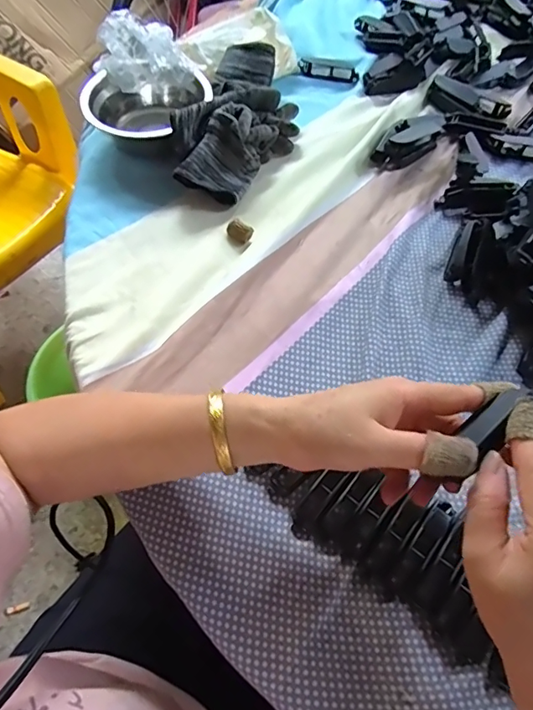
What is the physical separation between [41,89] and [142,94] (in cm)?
65.3

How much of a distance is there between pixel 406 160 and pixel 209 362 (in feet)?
1.081

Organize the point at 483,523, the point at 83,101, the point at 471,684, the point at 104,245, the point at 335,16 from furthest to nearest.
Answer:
the point at 335,16 → the point at 83,101 → the point at 104,245 → the point at 471,684 → the point at 483,523

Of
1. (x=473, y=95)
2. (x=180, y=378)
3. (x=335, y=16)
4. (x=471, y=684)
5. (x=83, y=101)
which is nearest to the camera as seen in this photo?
(x=471, y=684)

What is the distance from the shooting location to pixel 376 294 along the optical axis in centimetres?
44.1

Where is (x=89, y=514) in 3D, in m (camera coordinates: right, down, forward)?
(-0.414, 0.373, 1.132)

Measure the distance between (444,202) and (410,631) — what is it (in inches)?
15.78

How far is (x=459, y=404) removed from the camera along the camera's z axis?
0.907 ft

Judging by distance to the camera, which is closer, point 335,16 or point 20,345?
point 335,16

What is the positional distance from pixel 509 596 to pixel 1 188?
52.09 inches

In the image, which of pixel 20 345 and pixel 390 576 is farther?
pixel 20 345

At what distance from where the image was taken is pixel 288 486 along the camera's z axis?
1.151ft

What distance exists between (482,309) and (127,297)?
1.063 feet

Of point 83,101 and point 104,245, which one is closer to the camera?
point 104,245

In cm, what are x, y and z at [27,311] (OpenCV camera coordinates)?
(-71.8, -13.2, 145.5)

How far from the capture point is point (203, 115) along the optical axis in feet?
1.617

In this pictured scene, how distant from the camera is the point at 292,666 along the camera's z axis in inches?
11.80

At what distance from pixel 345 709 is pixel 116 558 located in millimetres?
379

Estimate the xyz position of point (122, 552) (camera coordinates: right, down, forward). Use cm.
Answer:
(-17.6, 24.2, 59.4)

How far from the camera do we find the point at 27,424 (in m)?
0.318

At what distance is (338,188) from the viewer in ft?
1.662

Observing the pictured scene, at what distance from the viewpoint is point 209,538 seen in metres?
0.339

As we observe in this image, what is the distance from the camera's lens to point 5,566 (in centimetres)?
27.8
